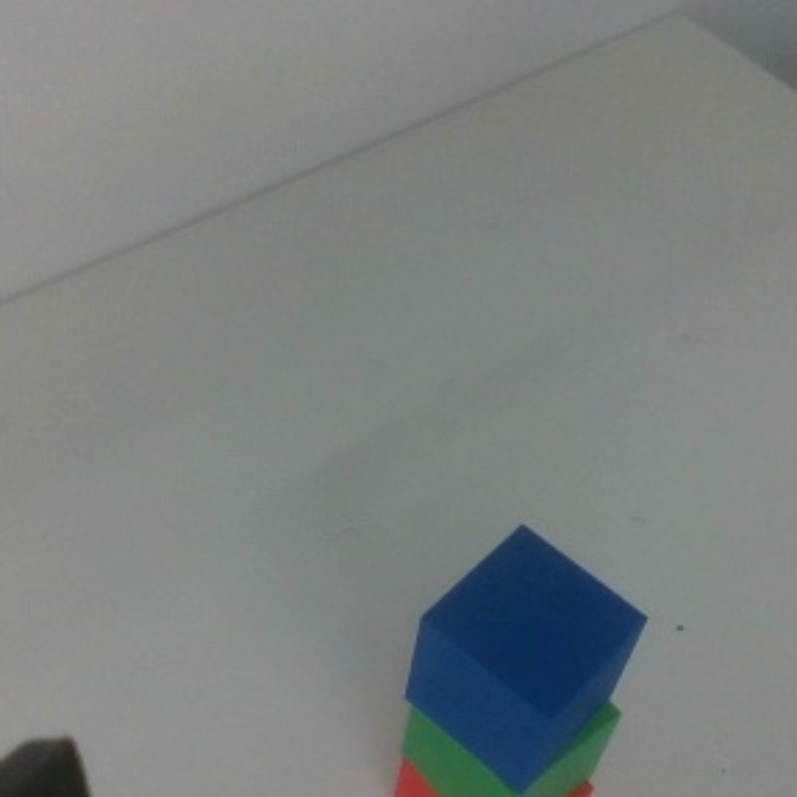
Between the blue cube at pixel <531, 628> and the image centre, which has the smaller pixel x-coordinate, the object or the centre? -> the centre
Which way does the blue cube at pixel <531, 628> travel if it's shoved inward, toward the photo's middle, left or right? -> left
